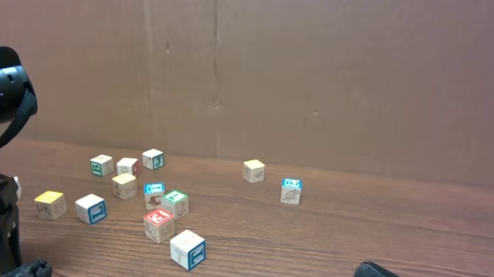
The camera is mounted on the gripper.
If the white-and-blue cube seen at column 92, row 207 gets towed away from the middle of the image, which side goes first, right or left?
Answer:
Left.
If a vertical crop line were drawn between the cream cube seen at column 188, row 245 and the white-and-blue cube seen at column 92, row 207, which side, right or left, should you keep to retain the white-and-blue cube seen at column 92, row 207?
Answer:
Left.
